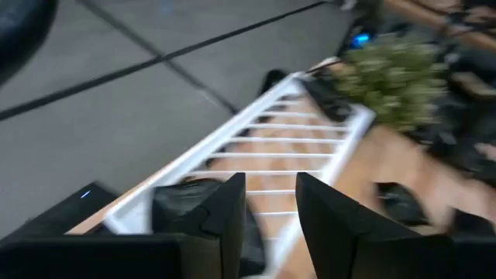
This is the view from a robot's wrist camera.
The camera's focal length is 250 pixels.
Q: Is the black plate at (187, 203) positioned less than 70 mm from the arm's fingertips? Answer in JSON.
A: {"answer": false}
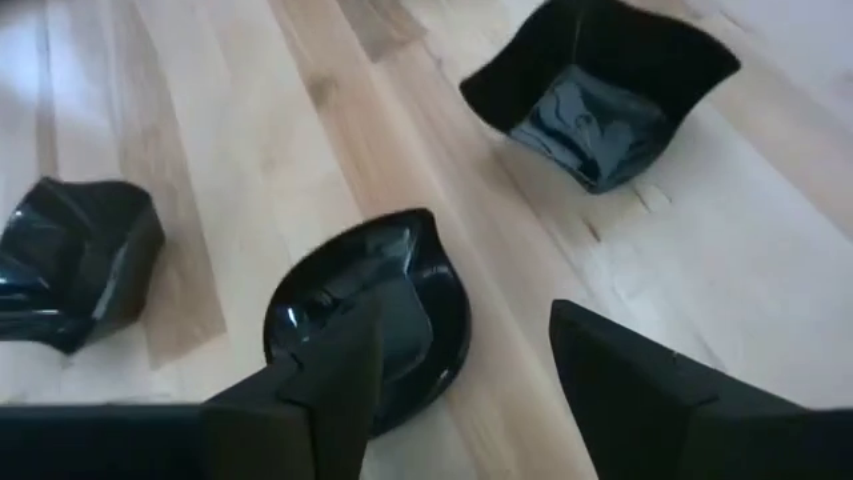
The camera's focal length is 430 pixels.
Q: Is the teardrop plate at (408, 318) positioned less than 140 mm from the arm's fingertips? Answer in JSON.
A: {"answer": true}
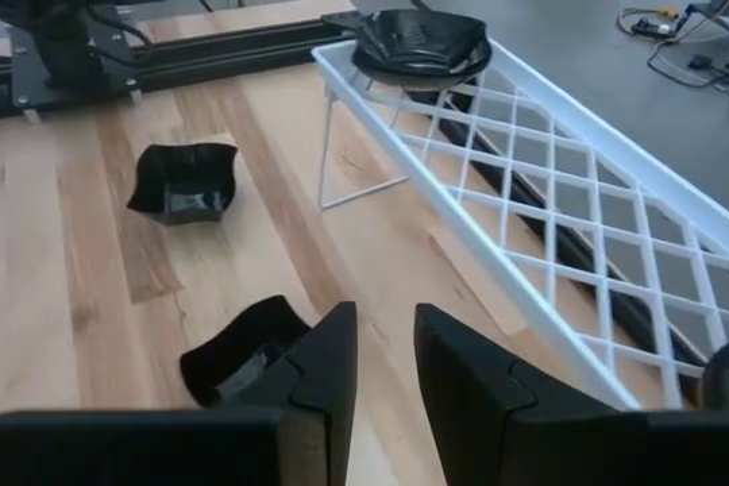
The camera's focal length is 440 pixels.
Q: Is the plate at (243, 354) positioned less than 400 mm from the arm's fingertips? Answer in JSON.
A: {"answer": true}
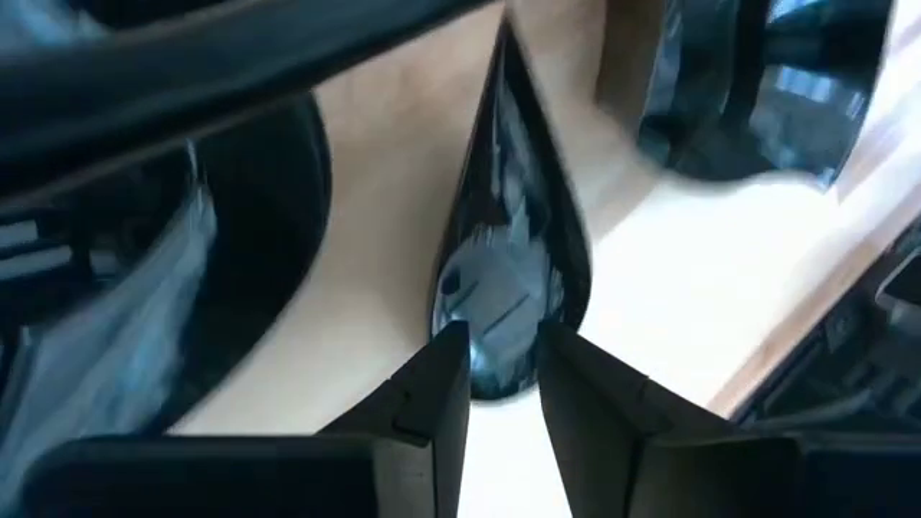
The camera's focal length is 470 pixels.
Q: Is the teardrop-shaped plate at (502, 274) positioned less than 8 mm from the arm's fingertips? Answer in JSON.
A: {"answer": false}
